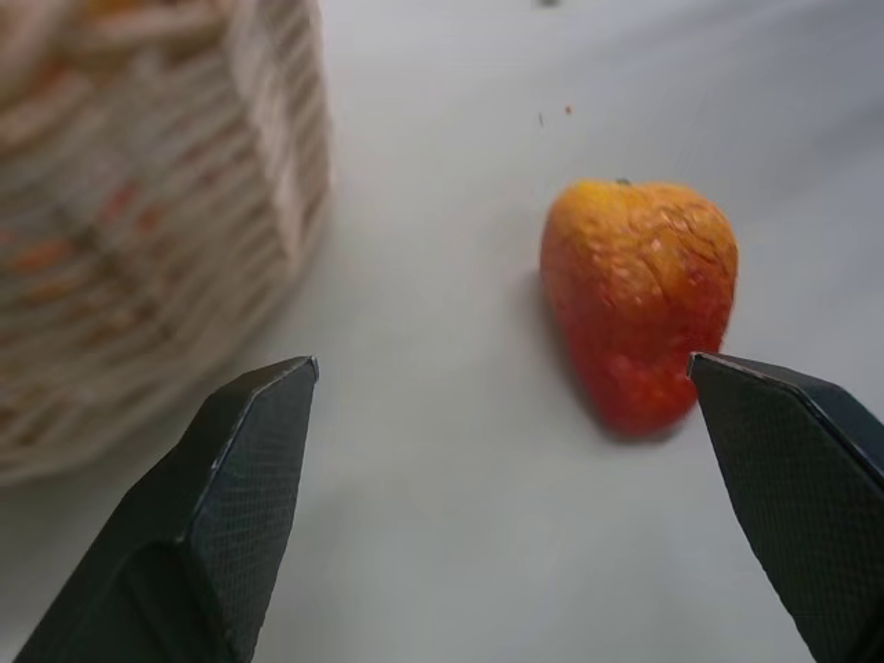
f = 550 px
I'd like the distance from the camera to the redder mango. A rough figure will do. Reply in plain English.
The camera sees the redder mango at a depth of 14 cm.
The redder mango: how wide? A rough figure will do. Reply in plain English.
The real width of the redder mango is roughly 5 cm.
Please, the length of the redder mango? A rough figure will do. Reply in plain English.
The estimate for the length of the redder mango is 7 cm.
